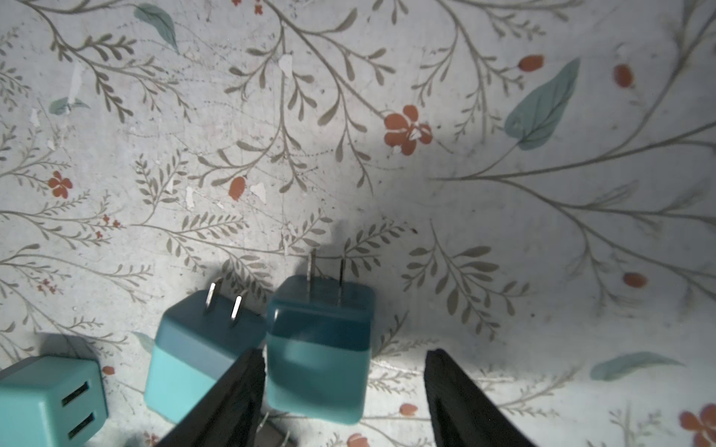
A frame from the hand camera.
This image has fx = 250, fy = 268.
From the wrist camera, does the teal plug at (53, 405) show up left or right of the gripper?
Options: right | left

left

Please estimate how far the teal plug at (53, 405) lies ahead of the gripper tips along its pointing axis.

0.009 m

